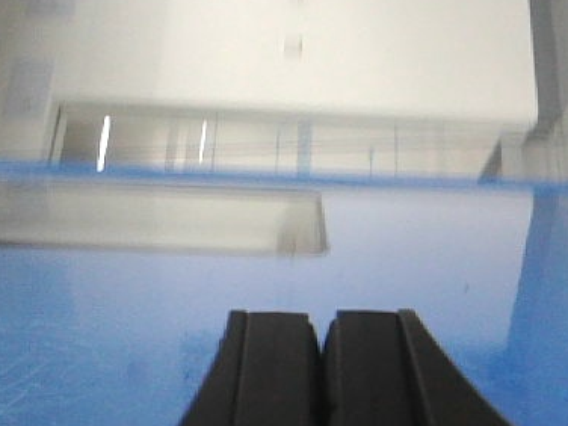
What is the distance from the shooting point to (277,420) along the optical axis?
9.4 centimetres

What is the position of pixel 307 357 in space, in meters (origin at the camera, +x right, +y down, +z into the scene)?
(0.003, 0.020, 0.106)

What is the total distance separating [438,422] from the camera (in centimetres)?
9.0

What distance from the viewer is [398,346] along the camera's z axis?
10.8cm

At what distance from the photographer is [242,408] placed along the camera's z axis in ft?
0.32

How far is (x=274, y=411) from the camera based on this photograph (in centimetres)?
9.5

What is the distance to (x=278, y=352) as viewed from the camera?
10.7cm

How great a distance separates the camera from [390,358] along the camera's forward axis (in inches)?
4.17

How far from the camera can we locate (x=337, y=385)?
101mm

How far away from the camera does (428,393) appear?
96mm

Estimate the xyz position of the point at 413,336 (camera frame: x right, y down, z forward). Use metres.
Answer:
(0.019, 0.018, 0.110)
